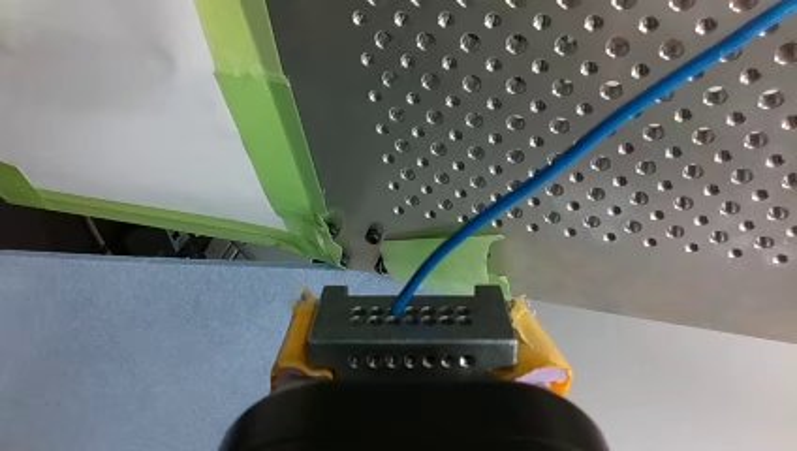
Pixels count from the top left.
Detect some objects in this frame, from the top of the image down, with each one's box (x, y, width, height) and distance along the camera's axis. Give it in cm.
perforated metal plate: [269, 0, 528, 342], 28.5 cm
white sheet: [0, 0, 286, 229], 35.3 cm
light blue cloth: [0, 252, 398, 199], 51.7 cm

